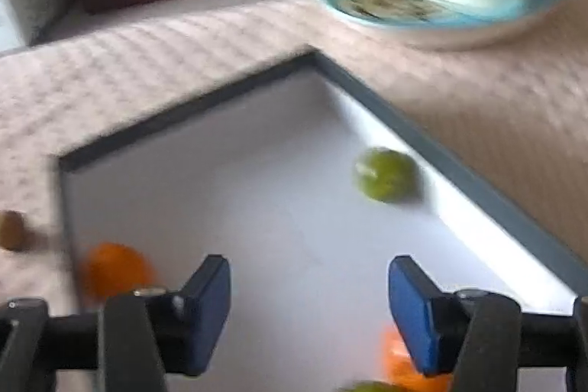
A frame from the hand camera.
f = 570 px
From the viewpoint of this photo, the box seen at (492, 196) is 22 cm away.
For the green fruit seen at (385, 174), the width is 3 cm.
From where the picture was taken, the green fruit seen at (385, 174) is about 27 cm away.
